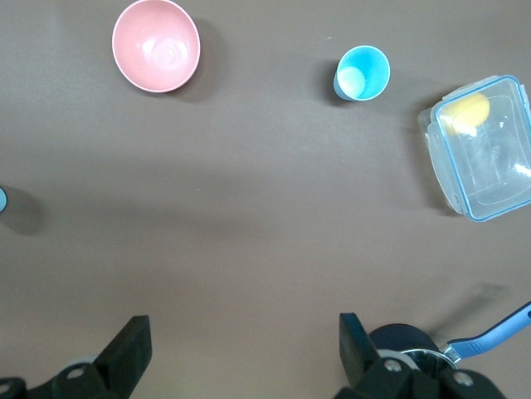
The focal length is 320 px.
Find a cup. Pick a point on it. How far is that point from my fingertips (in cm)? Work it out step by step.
Where the fingertips would meet: pixel (246, 317), depth ≈ 16.4 cm
Cup: pixel (363, 70), depth ≈ 52.2 cm
Ahead = object depth − fingertip depth = 52.2 − 16.4 = 35.8 cm
Right of the fingertips ≈ 16.8 cm
Down from the fingertips ≈ -27.3 cm
Straight-line distance = √(ahead² + right² + down²) = √(35.8² + 16.8² + (-27.3)²) = 48.1 cm
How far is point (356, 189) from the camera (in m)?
0.571
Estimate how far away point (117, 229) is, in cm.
59.0
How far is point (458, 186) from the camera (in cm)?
49.2
